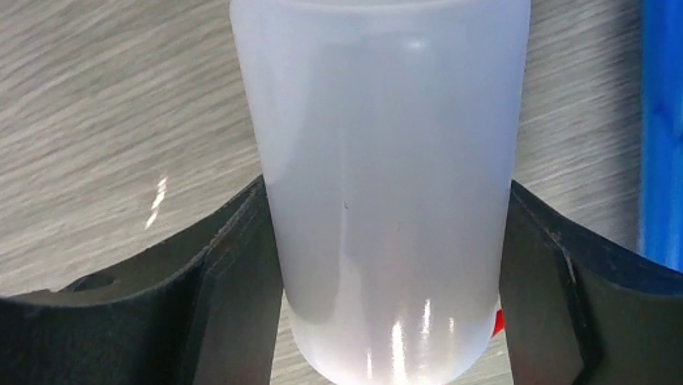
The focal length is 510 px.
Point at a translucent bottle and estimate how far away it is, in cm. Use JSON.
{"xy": [382, 48], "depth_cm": 8.0}
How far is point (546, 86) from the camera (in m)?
0.15
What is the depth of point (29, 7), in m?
0.14
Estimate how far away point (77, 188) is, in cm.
16.8
